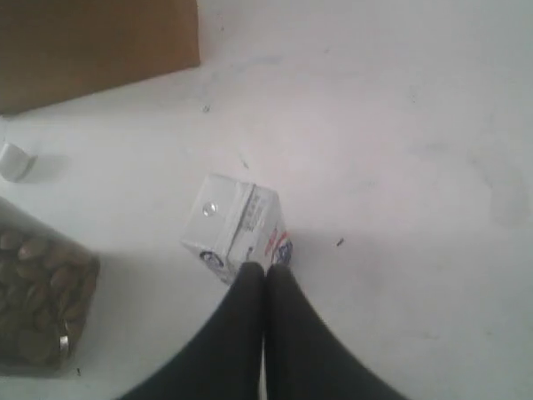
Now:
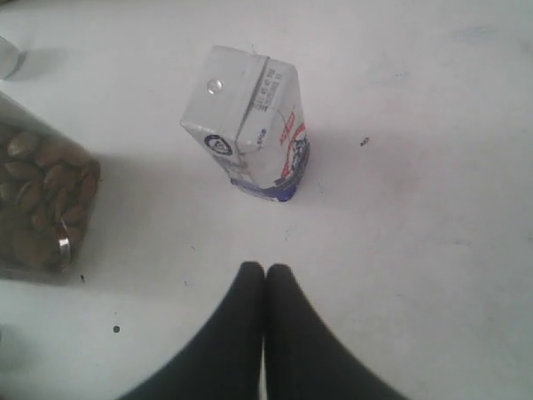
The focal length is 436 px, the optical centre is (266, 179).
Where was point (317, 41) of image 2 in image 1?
[296, 151]
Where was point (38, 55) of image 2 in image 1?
[47, 159]
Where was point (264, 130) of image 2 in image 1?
[251, 248]
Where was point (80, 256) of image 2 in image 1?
[77, 351]
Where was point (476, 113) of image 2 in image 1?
[435, 219]
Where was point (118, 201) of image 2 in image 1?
[115, 297]
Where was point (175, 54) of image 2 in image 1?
[172, 160]
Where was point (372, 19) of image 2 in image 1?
[344, 134]
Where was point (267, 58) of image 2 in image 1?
[253, 186]
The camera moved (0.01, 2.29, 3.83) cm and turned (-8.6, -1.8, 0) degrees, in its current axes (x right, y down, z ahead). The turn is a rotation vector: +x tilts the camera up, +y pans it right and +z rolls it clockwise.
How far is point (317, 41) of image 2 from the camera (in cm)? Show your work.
Same point in image 1: (296, 151)
Lens distortion: small
With the camera's turn undone = (296, 151) rotated by (8.6, 1.8, 0) degrees = (311, 84)
Disparity in y = 84 - 41 = 43 px
Pixels from centre = 84 - 179 = -95 px
Depth = (focal length × move down - pixels from centre × move ahead) / disparity = (436 × 2.29 - (-95) × 3.83) / 43 = (998.44 - (-363.85)) / 43 = 1362.29 / 43 = 31.7 cm
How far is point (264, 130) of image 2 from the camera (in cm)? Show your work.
Same point in image 1: (251, 248)
Lens distortion: small
With the camera's turn undone = (251, 248) rotated by (8.6, 1.8, 0) degrees = (265, 182)
Disparity in y = 182 - 130 = 52 px
Pixels from centre = 182 - 179 = 3 px
Depth = (focal length × move down - pixels from centre × move ahead) / disparity = (436 × 2.29 - 3 × 3.83) / 52 = (998.44 - 11.49) / 52 = 986.95 / 52 = 19.0 cm
